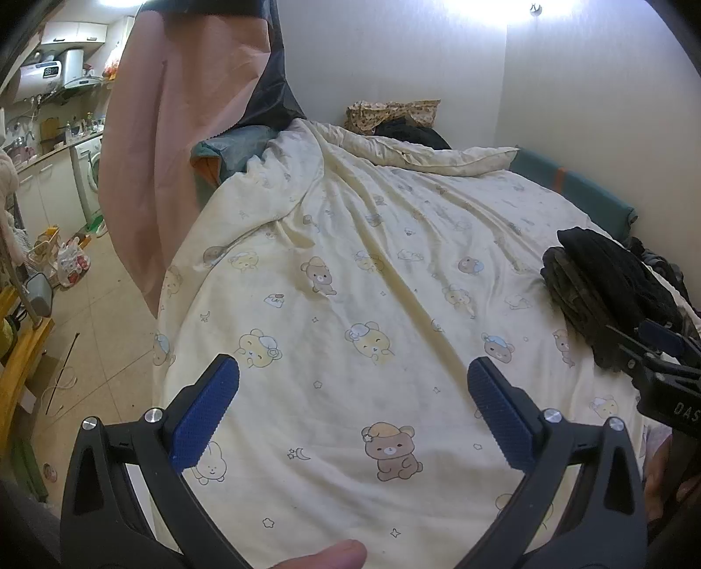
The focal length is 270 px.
Operator: How far off is the spot at (531, 343) from whoever took this picture? In cm, please.
Robot: around 34.6cm
Operator: Which one is deeper in the image, the spot at (507, 209) or the spot at (225, 435)?
Robot: the spot at (507, 209)
Operator: How far apart are the spot at (507, 209) and the spot at (225, 435) in real space, point to point? In cm, please.
Robot: around 95.4cm
Operator: How far is the spot at (531, 343) away from the spot at (197, 311)? In cm, please.
Robot: around 50.8cm
Operator: Compute the depth of the spot at (197, 311) in camera coordinates. In cm, please.
Robot: around 34.8cm
Operator: I want the one farther from the camera, the spot at (521, 230) or the spot at (443, 340).
Robot: the spot at (521, 230)
